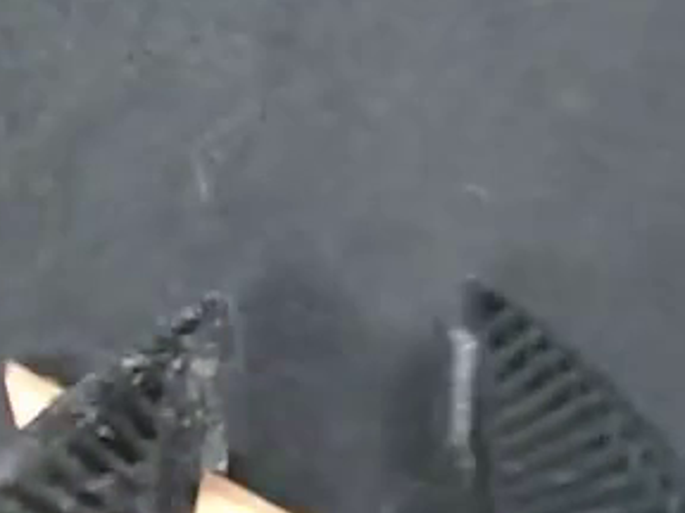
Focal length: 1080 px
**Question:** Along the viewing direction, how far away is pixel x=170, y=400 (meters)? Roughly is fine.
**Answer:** 0.11 meters

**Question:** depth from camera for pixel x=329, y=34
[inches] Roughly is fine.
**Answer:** 6 inches

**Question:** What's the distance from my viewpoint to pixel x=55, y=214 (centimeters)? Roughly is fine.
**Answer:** 13 centimeters

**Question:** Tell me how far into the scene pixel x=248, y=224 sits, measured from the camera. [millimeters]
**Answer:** 142 millimeters

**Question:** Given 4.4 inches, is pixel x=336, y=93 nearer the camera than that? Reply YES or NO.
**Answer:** NO

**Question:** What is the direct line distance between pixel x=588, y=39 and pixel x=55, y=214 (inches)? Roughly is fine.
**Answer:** 3 inches

